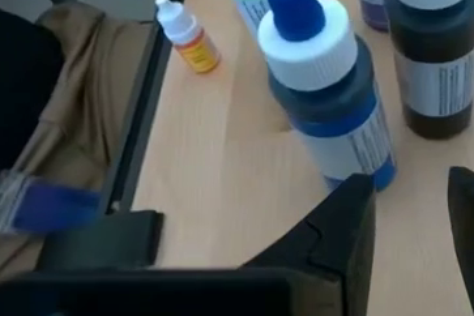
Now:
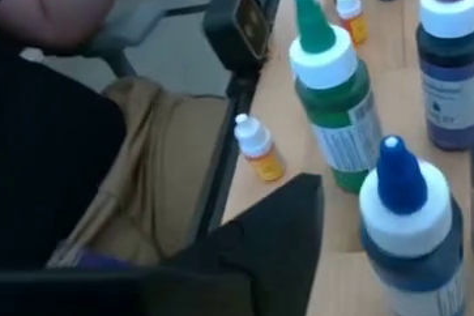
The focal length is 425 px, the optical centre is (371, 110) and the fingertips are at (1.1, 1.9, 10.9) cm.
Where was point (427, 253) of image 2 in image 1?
[333, 87]
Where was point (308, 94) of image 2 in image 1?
out of view
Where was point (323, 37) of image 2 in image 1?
out of view
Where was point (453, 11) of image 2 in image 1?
out of view
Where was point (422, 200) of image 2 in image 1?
[319, 25]
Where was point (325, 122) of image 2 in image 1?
out of view
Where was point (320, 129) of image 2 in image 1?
[241, 1]
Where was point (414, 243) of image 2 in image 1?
[315, 73]
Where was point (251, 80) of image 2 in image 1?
out of view
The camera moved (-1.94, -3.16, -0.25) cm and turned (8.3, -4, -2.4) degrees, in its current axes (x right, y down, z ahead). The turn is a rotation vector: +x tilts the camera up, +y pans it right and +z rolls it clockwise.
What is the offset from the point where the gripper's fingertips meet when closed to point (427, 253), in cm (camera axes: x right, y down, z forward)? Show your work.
Match in image 1: (333, 87)
Lens distortion: small
With the camera's turn undone = (333, 87) rotated by (-8.3, 4, 2.4) degrees = (362, 148)
Shift in y = 148 - 253 = -105 px
Pixels from centre = 148 - 110 = 38 px
Depth = (focal length × move down - pixels from centre × move ahead) / shift = (425 × (-3.16) - 38 × (-0.25)) / (-105) = (-1343 - (-9.5)) / (-105) = -1333.5 / (-105) = 12.7 cm
Right of the camera = (x - centre x) × depth / focal length = (427 - 371) × 12.7 / 425 = 1.7 cm
Down from the camera = (y - centre y) × depth / focal length = (253 - 110) × 12.7 / 425 = 4.3 cm
Offset = (right, down, depth) - fingertips = (1.7, 4.3, 12.7) - (1.1, 1.9, 10.9) = (0.6, 2.4, 1.8) cm
Would closing now pinch that exact spot? no
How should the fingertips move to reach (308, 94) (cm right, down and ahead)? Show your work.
Match in image 1: out of view, so can't triangulate
Depth by eye ≈ 18.5 cm
Right of the camera = (x - centre x) × depth / focal length = (308 - 371) × 18.5 / 425 = -2.7 cm
Down from the camera = (y - centre y) × depth / focal length = (94 - 110) × 18.5 / 425 = -0.7 cm
Offset = (right, down, depth) - fingertips = (-2.7, -0.7, 18.5) - (1.1, 1.9, 10.9) = (-3.8, -2.6, 7.6) cm
Would closing now pinch that exact spot? no
